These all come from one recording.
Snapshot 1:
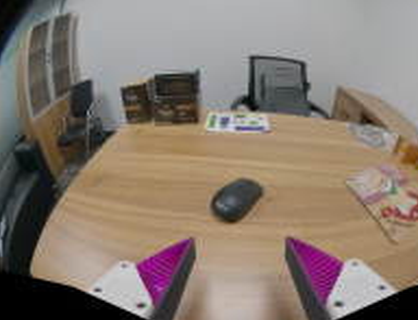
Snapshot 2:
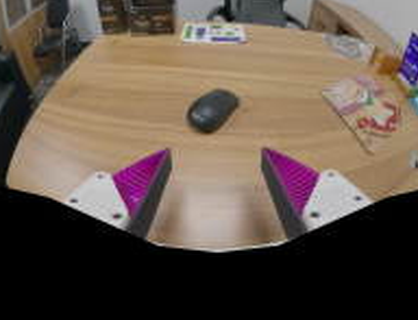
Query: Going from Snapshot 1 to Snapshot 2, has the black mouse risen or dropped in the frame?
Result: risen
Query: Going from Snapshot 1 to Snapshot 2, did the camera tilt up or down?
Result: down
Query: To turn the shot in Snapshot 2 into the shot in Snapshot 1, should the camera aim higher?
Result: yes
